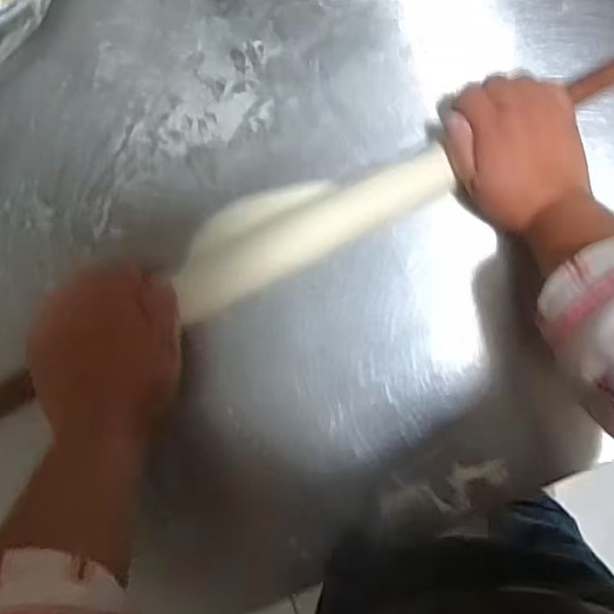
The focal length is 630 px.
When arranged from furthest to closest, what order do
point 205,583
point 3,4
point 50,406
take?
1. point 205,583
2. point 50,406
3. point 3,4

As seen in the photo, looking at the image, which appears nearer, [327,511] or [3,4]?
[3,4]

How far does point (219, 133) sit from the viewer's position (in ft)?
1.605

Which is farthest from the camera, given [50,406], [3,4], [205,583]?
[205,583]

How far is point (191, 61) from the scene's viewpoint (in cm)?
48.9

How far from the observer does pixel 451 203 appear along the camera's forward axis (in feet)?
1.509

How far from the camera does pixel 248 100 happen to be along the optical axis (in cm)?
48.6

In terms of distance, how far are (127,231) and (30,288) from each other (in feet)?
0.262

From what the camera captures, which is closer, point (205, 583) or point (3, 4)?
point (3, 4)

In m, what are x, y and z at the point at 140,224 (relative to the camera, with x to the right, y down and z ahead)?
(-0.122, -0.066, 0.497)

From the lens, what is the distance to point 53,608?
0.352m

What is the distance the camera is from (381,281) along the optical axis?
0.477m

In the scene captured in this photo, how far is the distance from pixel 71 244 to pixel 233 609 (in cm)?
28.7

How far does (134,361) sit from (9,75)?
0.815ft

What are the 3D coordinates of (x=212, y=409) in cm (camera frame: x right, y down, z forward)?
(-6.3, 7.0, 48.9)

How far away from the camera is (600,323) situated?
1.040ft

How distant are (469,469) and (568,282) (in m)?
0.179

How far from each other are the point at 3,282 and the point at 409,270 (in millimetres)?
301

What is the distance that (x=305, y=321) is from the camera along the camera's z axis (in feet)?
1.589

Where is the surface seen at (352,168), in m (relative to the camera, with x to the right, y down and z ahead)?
(0.036, -0.108, 0.472)

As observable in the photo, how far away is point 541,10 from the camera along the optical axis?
451 millimetres

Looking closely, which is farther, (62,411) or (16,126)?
(16,126)

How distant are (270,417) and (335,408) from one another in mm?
48
